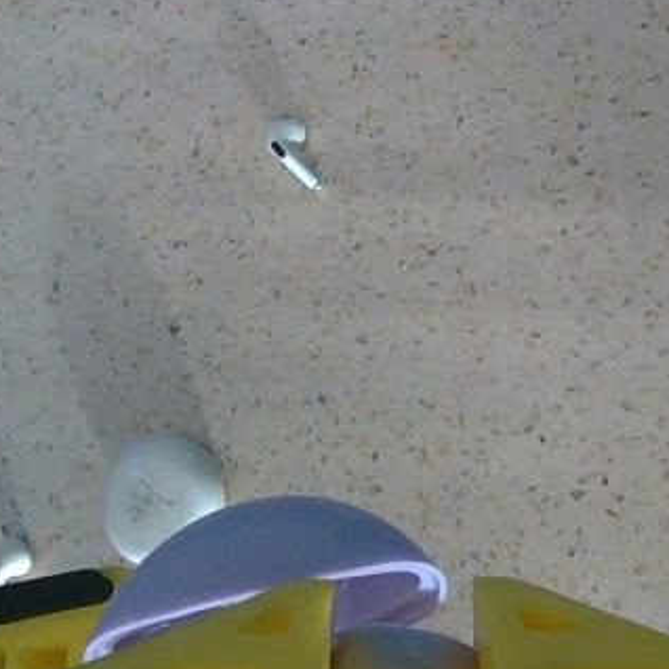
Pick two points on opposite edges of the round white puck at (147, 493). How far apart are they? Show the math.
Real size ≈ 4.8 cm
Endpoints: (103, 524), (209, 452)
Apparent size = √((209 − 103)² + (524 − 452)²) = 128 px
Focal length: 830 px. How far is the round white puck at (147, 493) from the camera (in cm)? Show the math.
Distance = focal length × real size / apparent size = 830 × 4.8 / 128 = 31.1 cm
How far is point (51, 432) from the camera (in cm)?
34.6
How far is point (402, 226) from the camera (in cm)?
30.5
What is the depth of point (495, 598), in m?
0.083
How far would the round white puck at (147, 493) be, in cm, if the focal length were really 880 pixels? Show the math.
Distance = focal length × real size / apparent size = 880 × 4.8 / 128 = 33.0 cm
